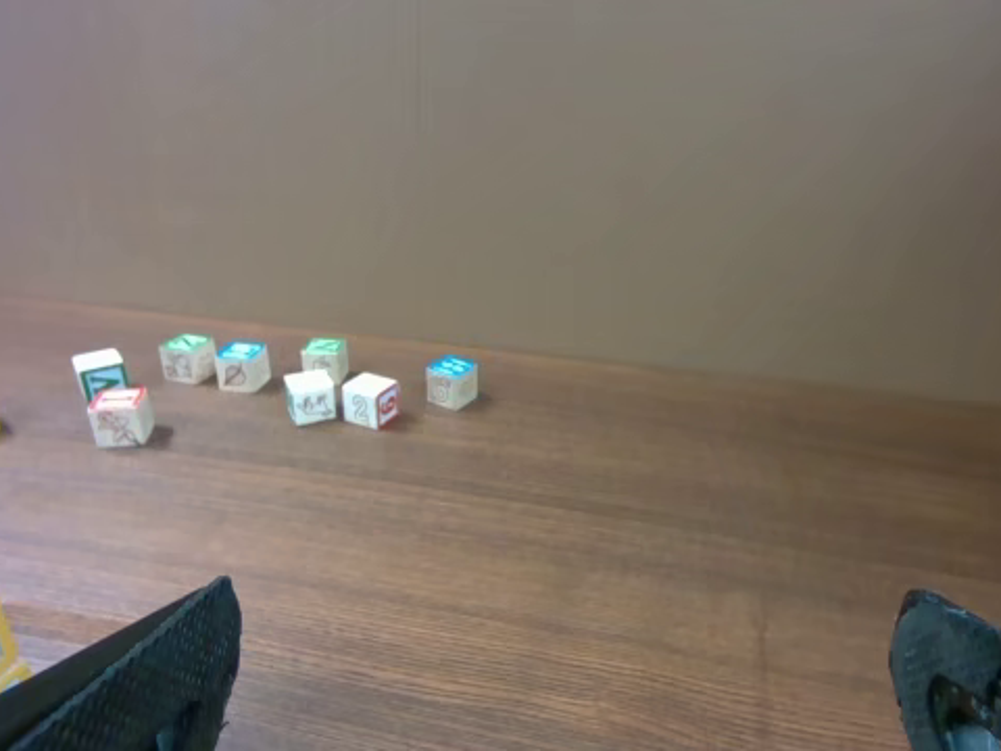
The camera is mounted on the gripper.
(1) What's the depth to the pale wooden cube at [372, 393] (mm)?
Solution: 496
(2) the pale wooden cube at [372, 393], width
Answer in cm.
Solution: 3.9
